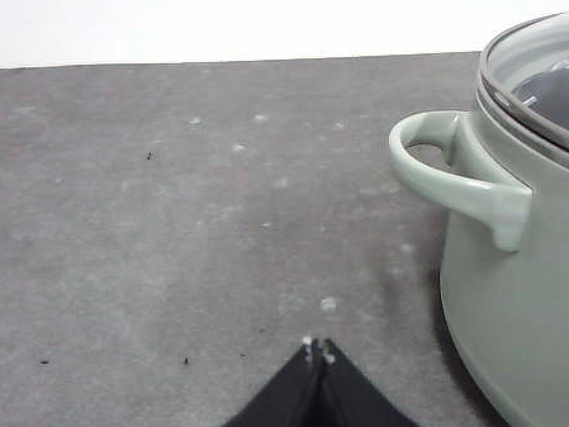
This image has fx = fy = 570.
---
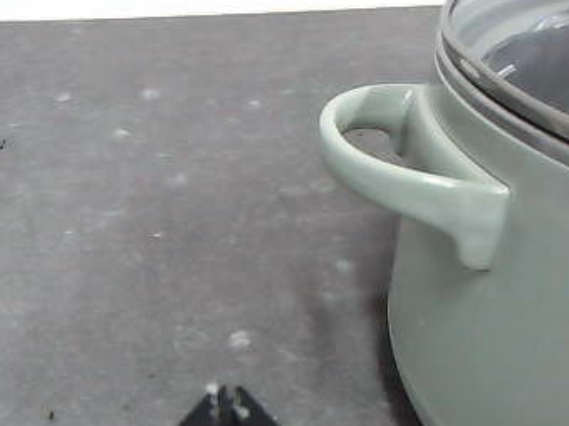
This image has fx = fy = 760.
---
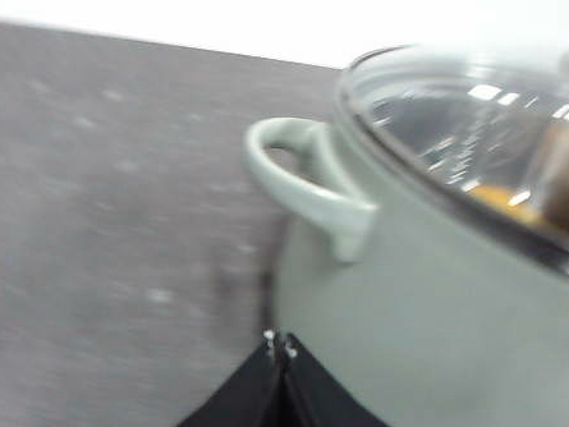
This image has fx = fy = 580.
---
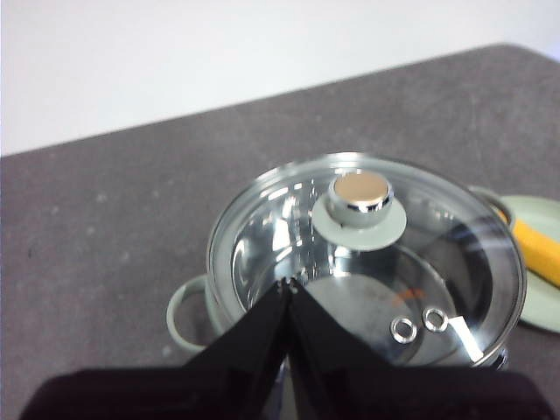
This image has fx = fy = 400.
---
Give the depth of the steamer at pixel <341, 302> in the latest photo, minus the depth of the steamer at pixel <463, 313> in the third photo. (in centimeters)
19.4 centimetres.
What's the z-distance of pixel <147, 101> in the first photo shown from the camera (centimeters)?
About 63.6 centimetres.
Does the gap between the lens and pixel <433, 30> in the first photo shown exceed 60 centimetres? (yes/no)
Yes.
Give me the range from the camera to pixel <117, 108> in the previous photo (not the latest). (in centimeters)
About 53.0 centimetres.
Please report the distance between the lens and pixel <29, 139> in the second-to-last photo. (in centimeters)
About 44.3 centimetres.
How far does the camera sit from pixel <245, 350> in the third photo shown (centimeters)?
About 30.0 centimetres.
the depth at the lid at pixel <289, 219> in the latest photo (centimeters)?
About 38.8 centimetres.
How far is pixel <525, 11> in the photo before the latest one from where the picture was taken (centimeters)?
About 80.4 centimetres.
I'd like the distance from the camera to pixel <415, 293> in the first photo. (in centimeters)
About 33.2 centimetres.
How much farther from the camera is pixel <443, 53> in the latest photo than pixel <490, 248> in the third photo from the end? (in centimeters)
74.1 centimetres.
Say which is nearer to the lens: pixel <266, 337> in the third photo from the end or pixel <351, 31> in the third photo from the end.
Pixel <266, 337> in the third photo from the end.
